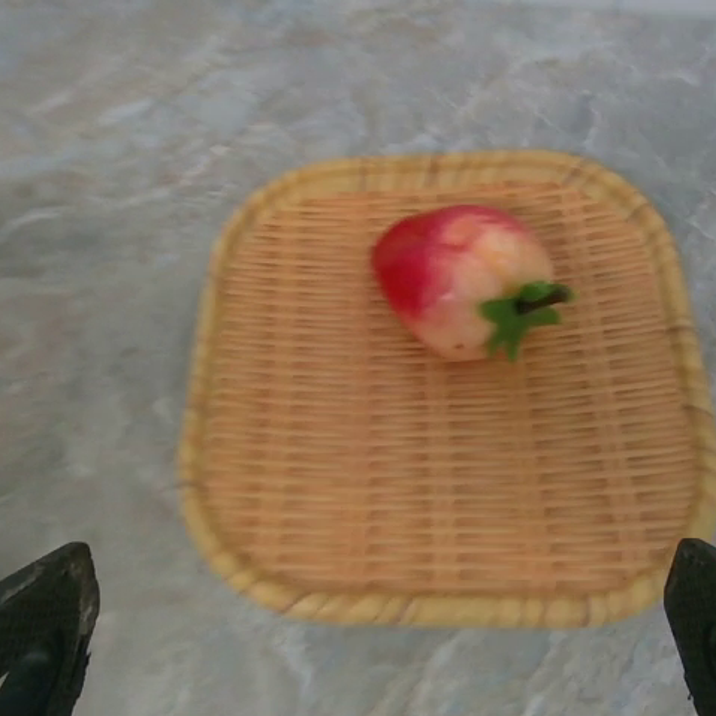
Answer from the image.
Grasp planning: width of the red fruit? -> Approx. 5.8 centimeters.
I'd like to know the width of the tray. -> Approx. 19.6 centimeters.
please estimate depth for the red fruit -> Approx. 20.7 centimeters.
